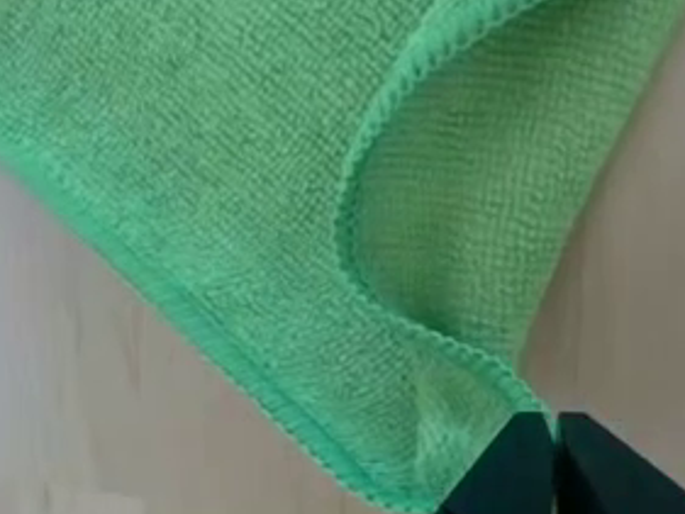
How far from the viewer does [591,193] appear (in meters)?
0.137

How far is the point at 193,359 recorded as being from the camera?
17.2 cm

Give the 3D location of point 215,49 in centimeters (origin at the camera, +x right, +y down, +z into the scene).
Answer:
(-2.1, -3.6, 14.9)

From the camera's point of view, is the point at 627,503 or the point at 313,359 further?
the point at 313,359

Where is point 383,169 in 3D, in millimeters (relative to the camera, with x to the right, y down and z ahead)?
(7, -14, 130)

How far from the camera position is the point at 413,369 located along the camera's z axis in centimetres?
13.7

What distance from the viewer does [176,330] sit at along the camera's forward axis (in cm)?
17.1

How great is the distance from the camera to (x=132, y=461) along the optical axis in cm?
18.4

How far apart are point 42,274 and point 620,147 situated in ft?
0.414

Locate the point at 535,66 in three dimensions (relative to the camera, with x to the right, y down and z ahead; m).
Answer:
(0.030, -0.030, 0.122)

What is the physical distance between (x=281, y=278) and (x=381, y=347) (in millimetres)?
23

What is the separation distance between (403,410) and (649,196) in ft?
0.190

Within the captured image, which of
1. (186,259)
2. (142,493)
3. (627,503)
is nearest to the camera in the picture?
(627,503)

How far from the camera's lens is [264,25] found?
0.476ft

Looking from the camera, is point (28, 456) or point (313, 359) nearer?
point (313, 359)

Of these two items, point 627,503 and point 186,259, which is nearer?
point 627,503

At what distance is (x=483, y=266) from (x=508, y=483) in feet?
0.183

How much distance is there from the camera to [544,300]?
0.466 feet

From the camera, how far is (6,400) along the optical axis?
196 millimetres

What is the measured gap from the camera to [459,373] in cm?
12.8

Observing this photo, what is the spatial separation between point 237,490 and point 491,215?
8.7 centimetres

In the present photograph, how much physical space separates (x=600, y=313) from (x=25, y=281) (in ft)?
0.413

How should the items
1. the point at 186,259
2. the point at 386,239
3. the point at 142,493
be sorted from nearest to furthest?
the point at 386,239, the point at 186,259, the point at 142,493
